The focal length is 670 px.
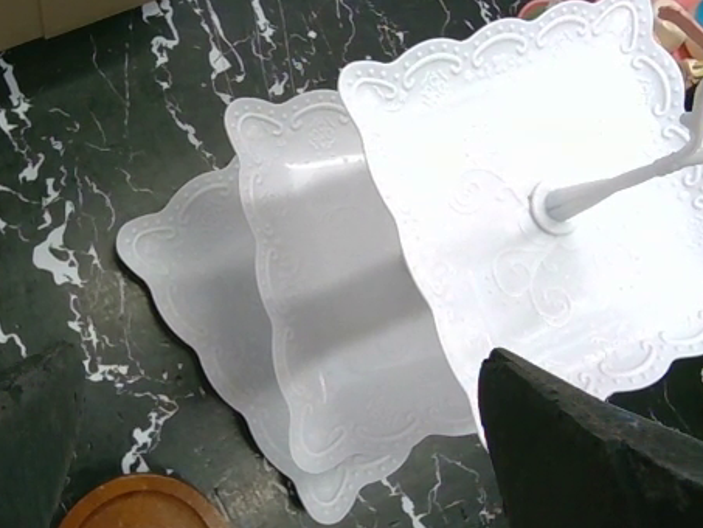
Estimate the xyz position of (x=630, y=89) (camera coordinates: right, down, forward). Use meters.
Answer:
(0.112, -0.071, 0.283)

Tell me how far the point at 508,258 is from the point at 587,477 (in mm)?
159

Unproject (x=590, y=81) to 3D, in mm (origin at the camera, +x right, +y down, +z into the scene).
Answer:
(95, -73, 278)

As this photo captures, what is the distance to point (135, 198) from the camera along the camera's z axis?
45.7cm

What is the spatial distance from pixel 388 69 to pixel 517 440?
0.15 m

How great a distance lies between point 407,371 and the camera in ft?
1.20

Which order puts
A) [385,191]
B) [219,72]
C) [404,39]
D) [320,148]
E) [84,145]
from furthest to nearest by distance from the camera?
[404,39] → [219,72] → [84,145] → [320,148] → [385,191]

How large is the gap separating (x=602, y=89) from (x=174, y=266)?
0.29 m

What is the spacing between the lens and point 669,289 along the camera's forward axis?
10.72 inches

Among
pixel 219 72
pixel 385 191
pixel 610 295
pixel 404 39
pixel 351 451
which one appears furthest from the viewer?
pixel 404 39

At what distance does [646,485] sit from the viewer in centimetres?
8.3

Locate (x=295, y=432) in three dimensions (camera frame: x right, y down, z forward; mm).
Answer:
(-28, 83, 330)

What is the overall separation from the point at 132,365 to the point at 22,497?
344 mm

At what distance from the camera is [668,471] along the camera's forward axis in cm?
8.1

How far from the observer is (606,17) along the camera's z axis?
280mm

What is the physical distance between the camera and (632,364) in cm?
25.6

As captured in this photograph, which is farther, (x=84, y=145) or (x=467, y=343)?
(x=84, y=145)

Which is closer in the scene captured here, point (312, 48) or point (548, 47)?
point (548, 47)

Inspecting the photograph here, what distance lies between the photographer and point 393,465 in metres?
0.48

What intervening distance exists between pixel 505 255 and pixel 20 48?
37.2 centimetres

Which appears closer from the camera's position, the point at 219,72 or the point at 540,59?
the point at 540,59

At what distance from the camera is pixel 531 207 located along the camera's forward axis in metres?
0.26

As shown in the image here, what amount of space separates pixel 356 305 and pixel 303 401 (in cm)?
5.8
